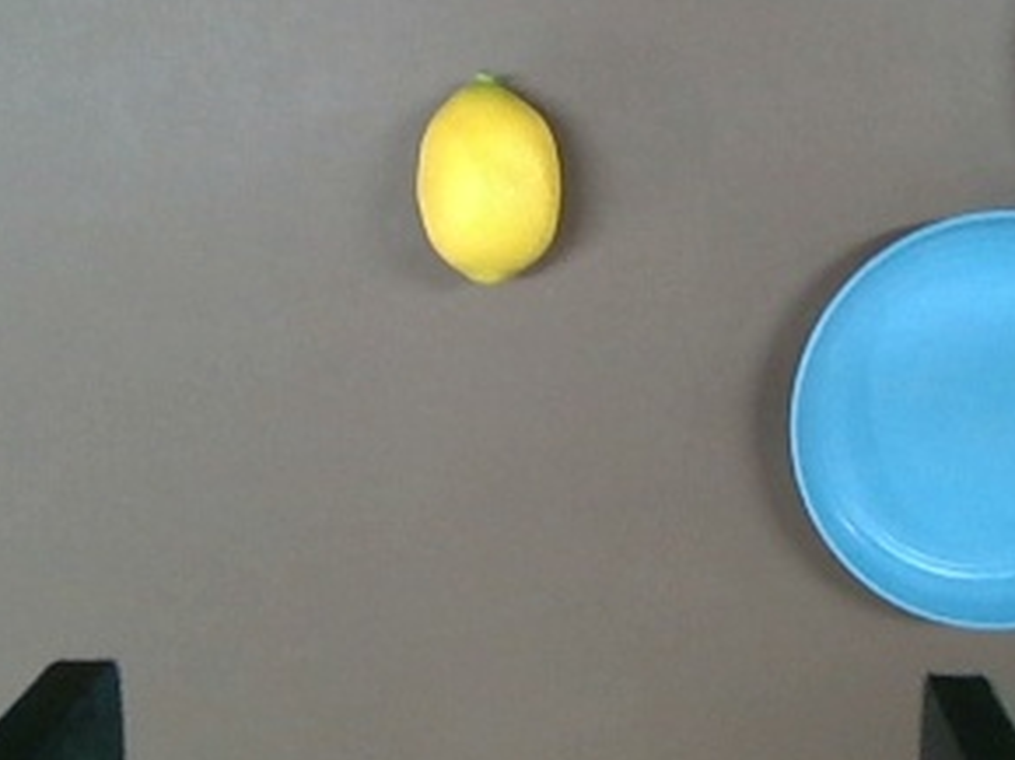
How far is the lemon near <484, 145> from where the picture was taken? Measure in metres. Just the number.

0.566

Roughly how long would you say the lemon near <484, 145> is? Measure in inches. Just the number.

3.5

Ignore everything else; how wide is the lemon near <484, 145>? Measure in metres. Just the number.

0.059

